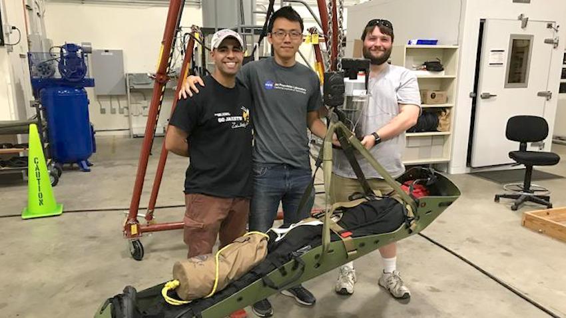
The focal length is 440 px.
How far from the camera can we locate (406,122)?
7.77ft

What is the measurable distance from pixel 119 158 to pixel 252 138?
5.24m

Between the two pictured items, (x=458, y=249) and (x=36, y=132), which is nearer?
(x=458, y=249)

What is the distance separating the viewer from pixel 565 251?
3502 mm

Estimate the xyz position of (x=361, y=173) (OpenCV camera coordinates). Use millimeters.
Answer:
(398, 72, 2201)

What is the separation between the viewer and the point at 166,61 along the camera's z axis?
9.47 feet

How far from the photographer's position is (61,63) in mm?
5785

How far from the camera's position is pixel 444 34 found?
19.5 feet

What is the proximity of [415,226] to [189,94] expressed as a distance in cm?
121

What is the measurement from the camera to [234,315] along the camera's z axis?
8.29 feet

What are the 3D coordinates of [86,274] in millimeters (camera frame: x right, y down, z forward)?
(-1388, 818, 3090)

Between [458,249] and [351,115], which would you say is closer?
[351,115]

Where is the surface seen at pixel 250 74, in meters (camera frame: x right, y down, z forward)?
(-0.17, -0.43, 2.24)

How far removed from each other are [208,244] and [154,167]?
4.52 metres

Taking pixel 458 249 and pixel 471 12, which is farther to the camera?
pixel 471 12

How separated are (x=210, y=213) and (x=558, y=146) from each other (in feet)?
25.7

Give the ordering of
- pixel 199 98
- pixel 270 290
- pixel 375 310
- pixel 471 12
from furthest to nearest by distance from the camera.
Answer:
pixel 471 12 > pixel 375 310 > pixel 199 98 > pixel 270 290

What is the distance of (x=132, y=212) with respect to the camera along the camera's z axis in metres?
3.17

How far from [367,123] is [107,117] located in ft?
25.8

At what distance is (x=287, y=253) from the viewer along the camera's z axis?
1795 mm

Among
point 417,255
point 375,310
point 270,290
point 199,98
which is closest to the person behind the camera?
point 270,290

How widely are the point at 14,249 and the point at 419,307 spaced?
3102mm

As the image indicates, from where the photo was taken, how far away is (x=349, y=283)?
2.82 metres
